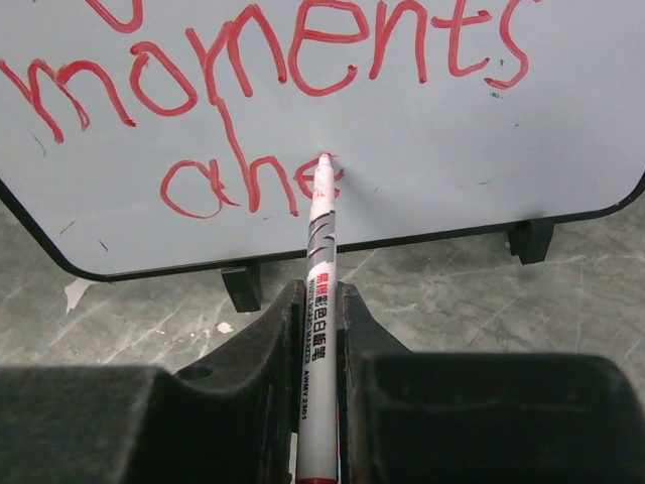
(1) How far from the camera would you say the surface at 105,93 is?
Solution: 15.1 centimeters
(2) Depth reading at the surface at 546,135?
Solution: 17.6 centimeters
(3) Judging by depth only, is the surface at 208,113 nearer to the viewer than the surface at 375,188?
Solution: Yes
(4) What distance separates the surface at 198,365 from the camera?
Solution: 8.5 centimeters
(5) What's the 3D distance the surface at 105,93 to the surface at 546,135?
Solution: 16.9 centimeters
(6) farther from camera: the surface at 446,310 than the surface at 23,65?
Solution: Yes
